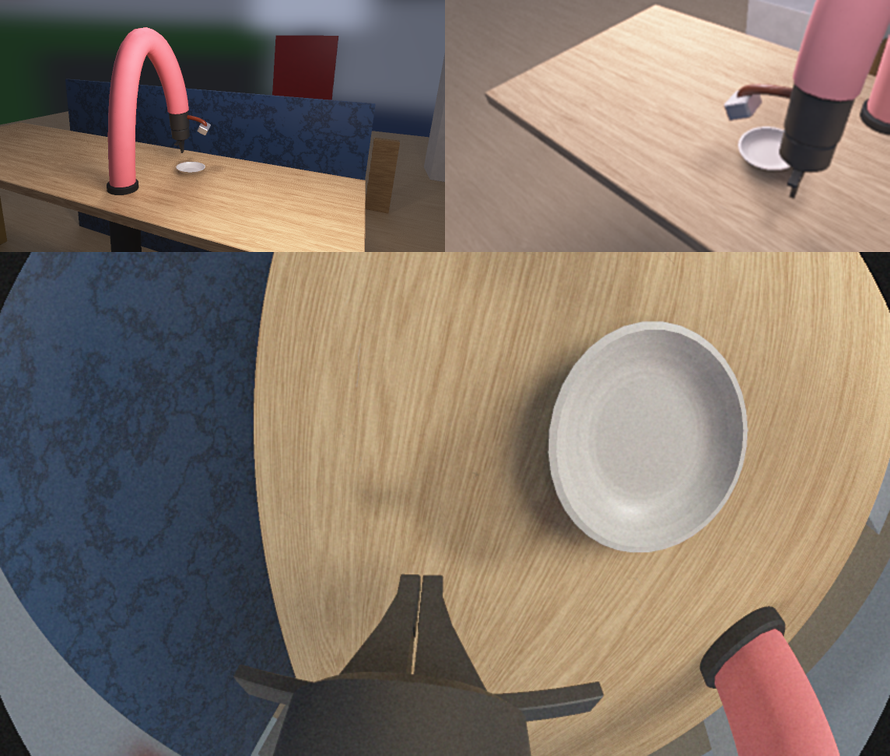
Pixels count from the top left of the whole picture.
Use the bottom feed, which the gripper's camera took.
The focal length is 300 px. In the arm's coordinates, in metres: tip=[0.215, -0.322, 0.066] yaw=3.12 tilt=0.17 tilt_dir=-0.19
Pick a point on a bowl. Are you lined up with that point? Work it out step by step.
Bowl: at (647, 437)
Spot straight below the gripper: (439, 536)
Gap right in the image ≈ 0.094 m
Gap up in the image ≈ 0.061 m
Image right, in the arm's axes = (cos(yaw), sin(yaw)) = (cos(3.12), sin(3.12)) = (-1.000, 0.022)
Image up, in the arm's axes = (-sin(yaw), cos(yaw)) = (-0.022, -1.000)
Move = gap right × image right + gap up × image up = 0.094 × (-1.000, 0.022) + 0.061 × (-0.022, -1.000) = (-0.095, -0.059) m
New position = tip + move = (0.215, -0.322) + (-0.095, -0.059) = (0.120, -0.381) m
Distance to move = √((-0.095)² + (-0.059)²) = 0.112 m
Lined up (within 0.02 m)? 0.112 ≥ 0.02, so no
